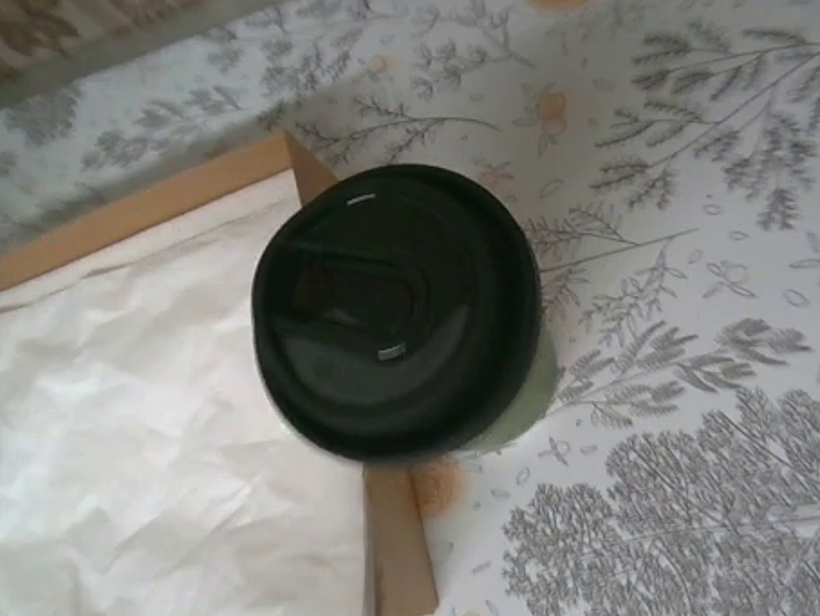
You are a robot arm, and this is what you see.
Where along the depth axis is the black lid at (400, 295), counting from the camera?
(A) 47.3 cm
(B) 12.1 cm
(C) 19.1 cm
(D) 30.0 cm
(C)
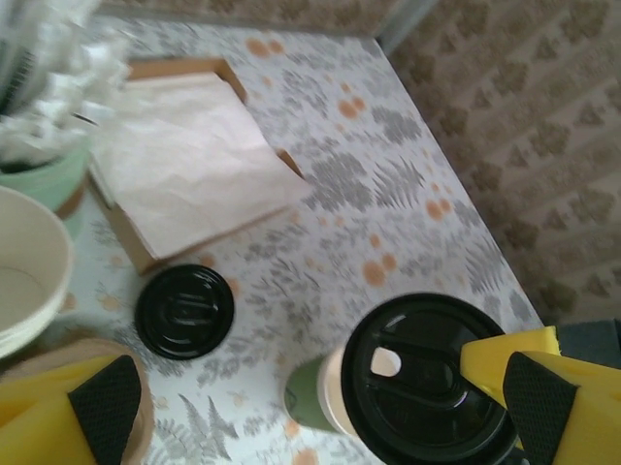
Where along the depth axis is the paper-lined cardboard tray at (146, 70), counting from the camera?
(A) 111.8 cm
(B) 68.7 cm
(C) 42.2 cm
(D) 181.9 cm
(C)
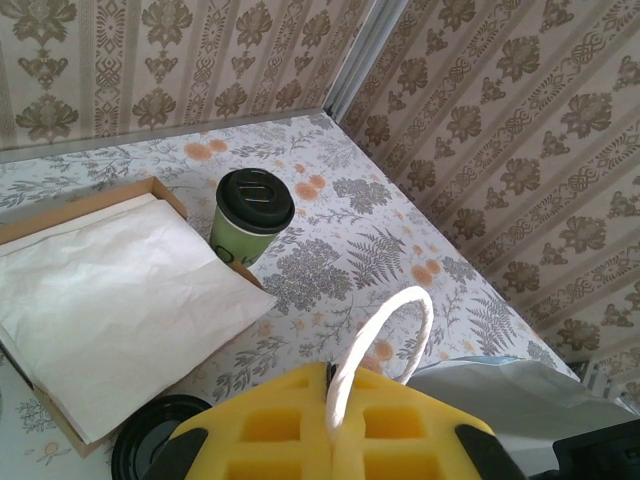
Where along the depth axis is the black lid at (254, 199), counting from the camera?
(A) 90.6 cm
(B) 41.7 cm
(B)
